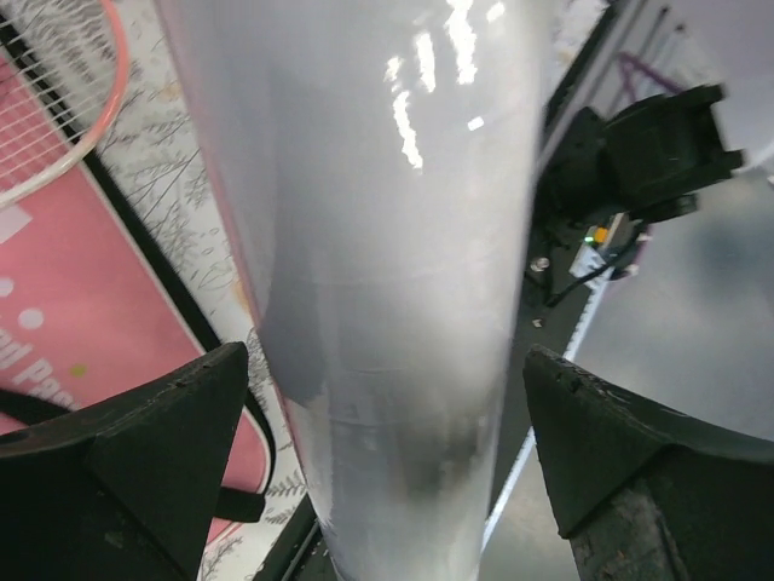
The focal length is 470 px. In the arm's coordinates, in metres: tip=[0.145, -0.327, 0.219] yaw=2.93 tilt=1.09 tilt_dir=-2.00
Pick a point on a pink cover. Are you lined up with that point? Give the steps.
Pink cover: at (92, 327)
Where the gripper would land, going straight down: (382, 356)
Offset right in the picture ~ -0.113 m
Offset up in the picture ~ 0.023 m
Picture right, in the arm's axes = (cos(yaw), sin(yaw)) = (cos(2.93), sin(2.93)) = (-0.978, 0.210)
Picture up, in the arm's axes = (-sin(yaw), cos(yaw)) = (-0.210, -0.978)
Move = offset right * picture right + offset up * picture up = -0.113 * (-0.978, 0.210) + 0.023 * (-0.210, -0.978) = (0.106, -0.046) m
Goal = tip + move = (0.145, -0.327) + (0.106, -0.046) = (0.251, -0.373) m
Length of the move = sqrt(0.106**2 + (-0.046)**2) = 0.116 m
Lined up (within 0.02 m)? 0.116 >= 0.02, so no
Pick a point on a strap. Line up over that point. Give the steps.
Strap: at (237, 505)
Where the gripper would land, going straight down: (382, 356)
Offset right in the picture ~ -0.023 m
Offset up in the picture ~ -0.085 m
Picture right, in the arm's axes = (cos(yaw), sin(yaw)) = (cos(2.93), sin(2.93)) = (-0.978, 0.210)
Picture up, in the arm's axes = (-sin(yaw), cos(yaw)) = (-0.210, -0.978)
Move = offset right * picture right + offset up * picture up = -0.023 * (-0.978, 0.210) + (-0.085) * (-0.210, -0.978) = (0.040, 0.078) m
Goal = tip + move = (0.145, -0.327) + (0.040, 0.078) = (0.185, -0.249) m
Length of the move = sqrt(0.040**2 + 0.078**2) = 0.088 m
Lined up before the move (within 0.02 m)? 0.088 >= 0.02, so no
